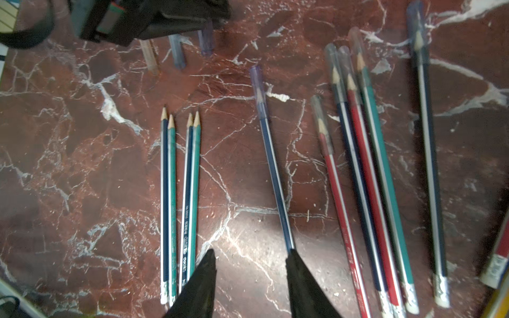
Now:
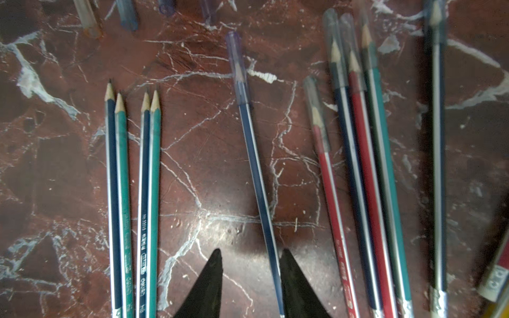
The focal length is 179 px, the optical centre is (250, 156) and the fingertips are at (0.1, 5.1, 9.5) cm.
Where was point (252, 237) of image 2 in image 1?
[272, 225]
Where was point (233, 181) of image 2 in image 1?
[256, 179]
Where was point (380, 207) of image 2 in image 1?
[379, 200]
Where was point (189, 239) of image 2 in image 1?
[221, 227]
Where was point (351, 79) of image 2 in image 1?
[349, 95]
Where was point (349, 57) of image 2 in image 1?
[347, 79]
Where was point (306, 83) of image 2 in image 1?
[312, 101]
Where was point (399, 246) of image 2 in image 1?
[399, 235]
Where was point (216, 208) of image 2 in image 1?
[242, 202]
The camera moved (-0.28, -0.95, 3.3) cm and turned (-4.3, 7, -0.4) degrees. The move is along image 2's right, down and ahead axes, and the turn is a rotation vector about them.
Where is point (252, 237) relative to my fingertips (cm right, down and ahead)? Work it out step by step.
Same point in image 1: (272, 225)
Lens distortion: small
Corrected for the turn = (272, 225) rotated by (4.3, -7, 0.4) degrees = (249, 210)
Disparity in y = 210 - 237 = -27 px
Pixels from centre = 210 - 156 = 54 px
Depth = (focal length * move down - pixels from centre * move ahead) / disparity = (179 * (-0.95) - 54 * 3.3) / (-27) = (-170.05 - 178.2) / (-27) = -348.25 / (-27) = 12.9 cm
Right of the camera ≈ 0.2 cm
Down from the camera ≈ 5.4 cm
From the fingertips = (right, down, depth) - fingertips = (0.2, 5.4, 12.9) - (0.1, 5.1, 9.5) = (0.1, 0.3, 3.4) cm
If I closed now, would that point be between the fingertips? no
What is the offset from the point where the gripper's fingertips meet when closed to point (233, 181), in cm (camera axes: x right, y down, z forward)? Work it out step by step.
Same point in image 1: (256, 179)
Lens distortion: small
Corrected for the turn = (256, 179) rotated by (4.3, -7, 0.4) degrees = (234, 165)
Disparity in y = 165 - 181 = -16 px
Pixels from centre = 165 - 156 = 9 px
Depth = (focal length * move down - pixels from centre * move ahead) / disparity = (179 * (-0.95) - 9 * 3.3) / (-16) = (-170.05 - 29.7) / (-16) = -199.75 / (-16) = 12.5 cm
Right of the camera ≈ -1.1 cm
Down from the camera ≈ 1.6 cm
From the fingertips = (right, down, depth) - fingertips = (-1.1, 1.6, 12.5) - (0.1, 5.1, 9.5) = (-1.2, -3.5, 3.0) cm
If I closed now, would that point be between the fingertips? no
